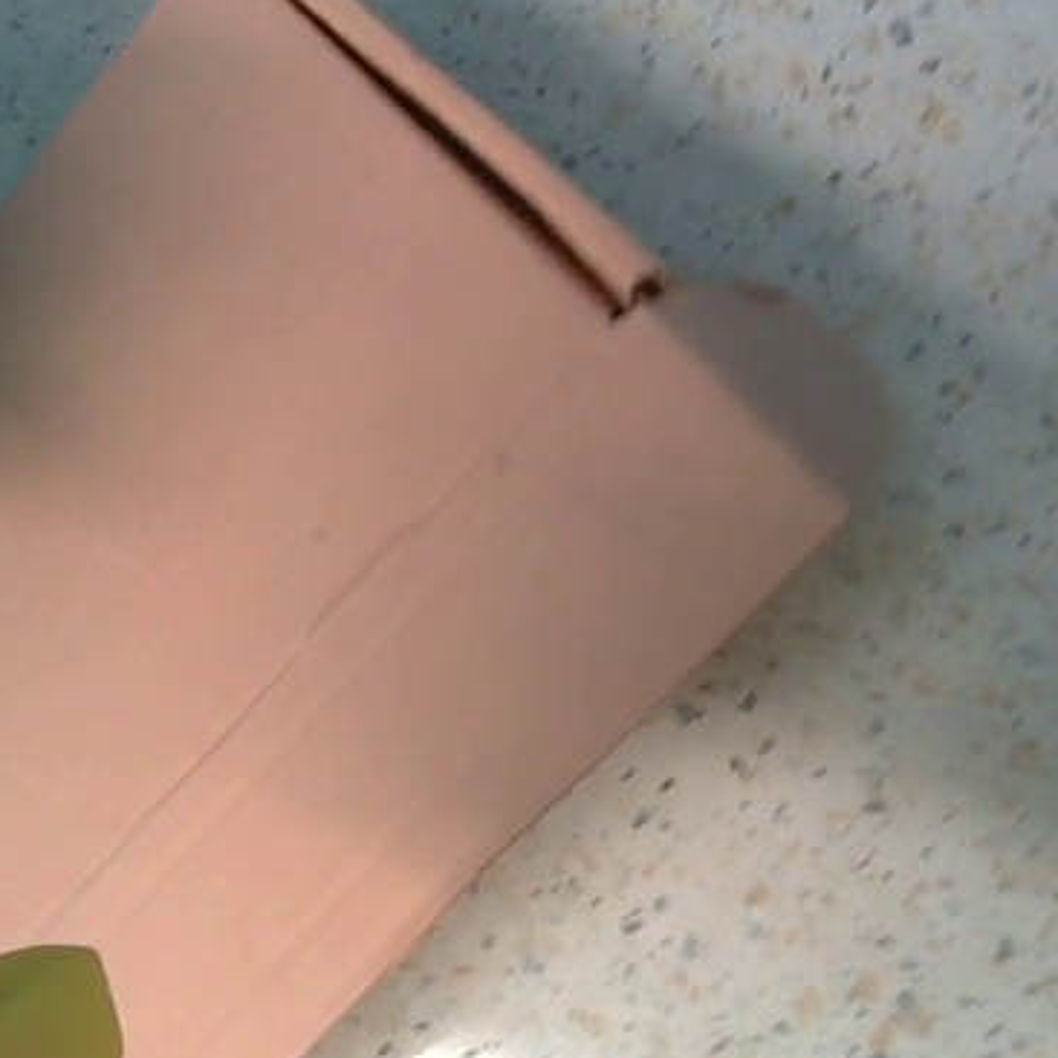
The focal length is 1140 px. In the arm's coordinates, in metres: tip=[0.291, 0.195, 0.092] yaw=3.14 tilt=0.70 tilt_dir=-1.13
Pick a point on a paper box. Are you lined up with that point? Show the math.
Paper box: pixel (302, 484)
Where the gripper would land, going straight down: (803, 895)
Gap right in the picture ≈ -0.060 m
Gap up in the picture ≈ 0.059 m
Picture right, in the arm's axes = (cos(yaw), sin(yaw)) = (cos(3.14), sin(3.14)) = (-1.000, 0.002)
Picture up, in the arm's axes = (-sin(yaw), cos(yaw)) = (-0.002, -1.000)
Move = gap right · picture right + gap up · picture up = -0.060 · (-1.000, 0.002) + 0.059 · (-0.002, -1.000) = (0.060, -0.059) m
Goal = tip + move = (0.291, 0.195) + (0.060, -0.059) = (0.351, 0.136) m
Length of the move = √(0.060² + (-0.059)²) = 0.084 m
Lined up (within 0.02 m)? 0.084 ≥ 0.02, so no
